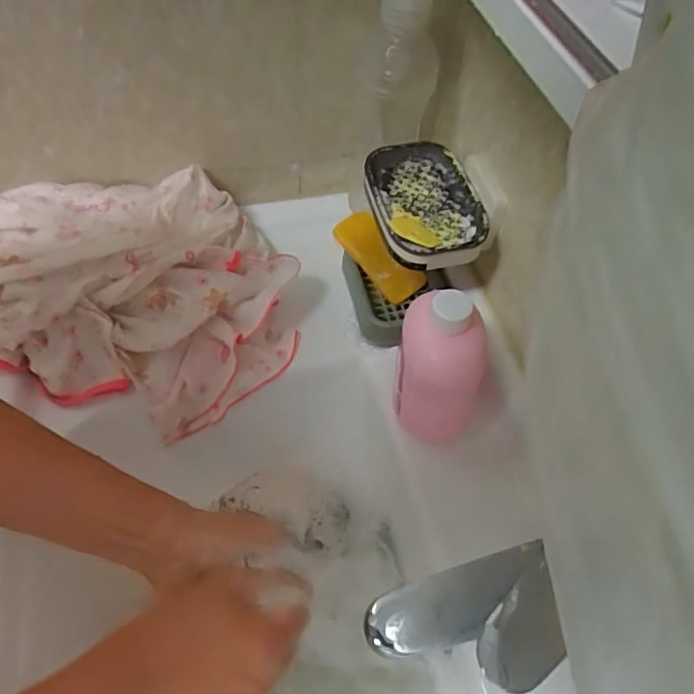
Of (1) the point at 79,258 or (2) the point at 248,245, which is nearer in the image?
(1) the point at 79,258

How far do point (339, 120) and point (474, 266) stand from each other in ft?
0.637

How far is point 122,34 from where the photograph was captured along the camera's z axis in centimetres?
43.8

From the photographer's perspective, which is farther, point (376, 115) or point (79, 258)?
point (376, 115)

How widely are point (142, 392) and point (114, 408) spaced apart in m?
0.031

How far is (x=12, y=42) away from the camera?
41.9 centimetres

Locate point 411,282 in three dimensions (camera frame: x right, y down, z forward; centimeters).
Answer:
(6.2, -6.2, 53.7)

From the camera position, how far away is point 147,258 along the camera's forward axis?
1.563 feet

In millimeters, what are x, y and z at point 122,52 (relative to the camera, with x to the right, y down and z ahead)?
(-180, -236, 449)

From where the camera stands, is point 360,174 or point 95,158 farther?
point 360,174

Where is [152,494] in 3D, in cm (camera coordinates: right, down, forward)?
(-13.8, 10.4, 39.6)

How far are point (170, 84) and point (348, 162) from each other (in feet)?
0.632

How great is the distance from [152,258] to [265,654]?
31.6 cm

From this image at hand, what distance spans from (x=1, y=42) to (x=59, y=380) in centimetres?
26.4

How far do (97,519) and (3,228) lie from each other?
25.7 centimetres

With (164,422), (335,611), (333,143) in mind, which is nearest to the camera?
(335,611)

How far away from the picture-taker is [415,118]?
0.516 meters

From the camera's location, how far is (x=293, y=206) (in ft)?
2.016

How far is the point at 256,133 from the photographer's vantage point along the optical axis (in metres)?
0.547

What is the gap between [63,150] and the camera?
19.84 inches

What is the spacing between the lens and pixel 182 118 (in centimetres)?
51.1

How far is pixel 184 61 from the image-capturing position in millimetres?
470

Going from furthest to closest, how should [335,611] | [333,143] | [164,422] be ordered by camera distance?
[333,143] → [164,422] → [335,611]
